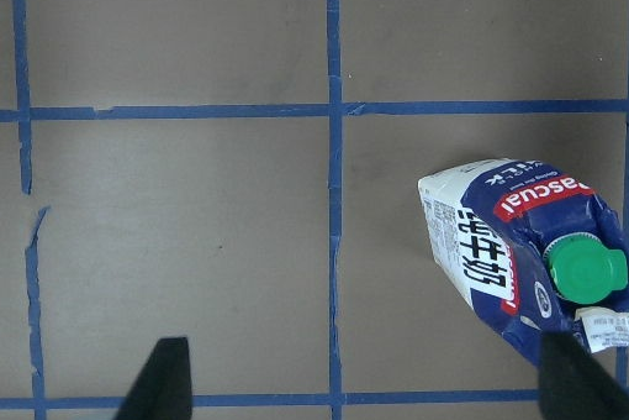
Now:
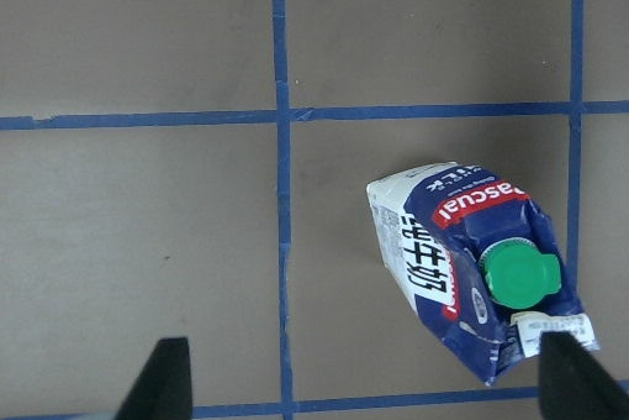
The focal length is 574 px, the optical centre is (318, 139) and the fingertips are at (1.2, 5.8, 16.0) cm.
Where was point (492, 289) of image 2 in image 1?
[557, 283]
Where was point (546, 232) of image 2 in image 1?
[613, 228]
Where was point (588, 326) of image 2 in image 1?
out of view
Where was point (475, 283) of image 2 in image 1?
[539, 277]
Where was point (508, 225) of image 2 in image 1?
[573, 219]
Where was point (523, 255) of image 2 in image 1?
[589, 249]
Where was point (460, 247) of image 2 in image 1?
[524, 240]
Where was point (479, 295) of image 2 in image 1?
[542, 290]
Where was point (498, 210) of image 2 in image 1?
[563, 205]
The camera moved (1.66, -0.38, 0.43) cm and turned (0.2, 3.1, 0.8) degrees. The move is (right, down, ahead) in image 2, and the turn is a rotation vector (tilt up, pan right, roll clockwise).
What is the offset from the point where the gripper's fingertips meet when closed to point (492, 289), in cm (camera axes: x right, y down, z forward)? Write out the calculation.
In image 1: (557, 283)
Lens distortion: small
Corrected for the turn = (557, 283) rotated by (-0.2, -3.1, -0.8) degrees = (523, 279)
Disparity in x = 523 - 492 = 31 px
Pixels from centre = 523 - 318 = 205 px
Depth = (focal length × move right - pixels from centre × move ahead) / disparity = (574 × 1.66 - 205 × 0.43) / 31 = (952.84 - 88.15) / 31 = 864.69 / 31 = 27.9 cm
Right of the camera = (x - centre x) × depth / focal length = (492 - 318) × 27.9 / 574 = 8.5 cm
Down from the camera = (y - centre y) × depth / focal length = (289 - 139) × 27.9 / 574 = 7.3 cm
From the fingertips = (right, down, depth) - fingertips = (8.5, 7.3, 27.9) - (1.2, 5.8, 16.0) = (7.3, 1.5, 11.9) cm
Would the fingertips close on that exact spot? no
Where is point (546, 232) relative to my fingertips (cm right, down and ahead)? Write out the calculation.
In image 1: (613, 228)
Lens distortion: small
Corrected for the turn = (613, 228) rotated by (-0.2, -3.1, -0.8) degrees = (576, 224)
Disparity in x = 576 - 546 = 30 px
Pixels from centre = 576 - 318 = 258 px
Depth = (focal length × move right - pixels from centre × move ahead) / disparity = (574 × 1.66 - 258 × 0.43) / 30 = (952.84 - 110.94) / 30 = 841.9 / 30 = 28.1 cm
Right of the camera = (x - centre x) × depth / focal length = (546 - 318) × 28.1 / 574 = 11.2 cm
Down from the camera = (y - centre y) × depth / focal length = (232 - 139) × 28.1 / 574 = 4.6 cm
From the fingertips = (right, down, depth) - fingertips = (11.2, 4.6, 28.1) - (1.2, 5.8, 16.0) = (10.0, -1.2, 12.1) cm
Would the fingertips close on that exact spot? no
